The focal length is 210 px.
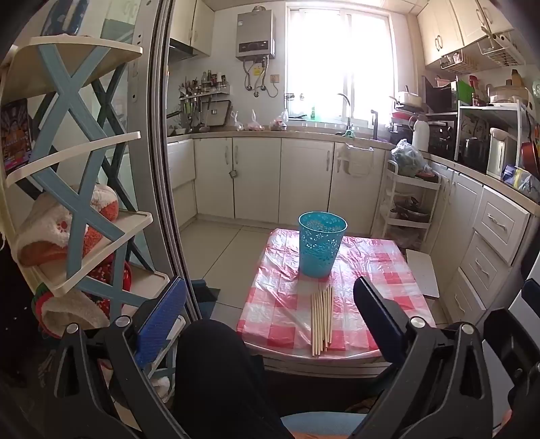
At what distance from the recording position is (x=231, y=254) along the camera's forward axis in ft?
4.539

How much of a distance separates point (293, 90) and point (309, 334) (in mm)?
1966

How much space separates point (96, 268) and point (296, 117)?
1.943m

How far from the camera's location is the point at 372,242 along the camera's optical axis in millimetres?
740

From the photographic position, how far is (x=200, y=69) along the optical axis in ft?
5.464

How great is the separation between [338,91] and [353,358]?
6.583 feet

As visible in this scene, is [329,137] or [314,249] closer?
[314,249]

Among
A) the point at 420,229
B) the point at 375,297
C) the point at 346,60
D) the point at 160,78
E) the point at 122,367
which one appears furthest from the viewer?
the point at 346,60

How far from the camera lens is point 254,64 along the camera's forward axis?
1581mm

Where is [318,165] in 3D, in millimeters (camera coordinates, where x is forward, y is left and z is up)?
(1379, -347, 369)

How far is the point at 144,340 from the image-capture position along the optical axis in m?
0.063

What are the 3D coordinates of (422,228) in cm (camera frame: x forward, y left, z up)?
(110.8, -102.2, -6.1)

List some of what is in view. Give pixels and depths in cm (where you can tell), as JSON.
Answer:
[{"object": "white board", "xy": [422, 271], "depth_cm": 78.3}, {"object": "white trolley", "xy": [409, 203], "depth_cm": 116.7}, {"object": "red-and-white checked plastic cover", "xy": [381, 270], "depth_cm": 58.3}, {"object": "dark-clothed knee", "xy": [216, 371]}, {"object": "blue perforated plastic cup", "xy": [321, 249], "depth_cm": 52.0}]

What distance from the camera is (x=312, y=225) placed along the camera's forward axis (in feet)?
2.006

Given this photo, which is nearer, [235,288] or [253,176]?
[235,288]

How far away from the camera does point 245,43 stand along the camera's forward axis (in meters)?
1.380

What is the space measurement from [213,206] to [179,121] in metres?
1.001

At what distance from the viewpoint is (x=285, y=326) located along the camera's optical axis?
16.22 inches
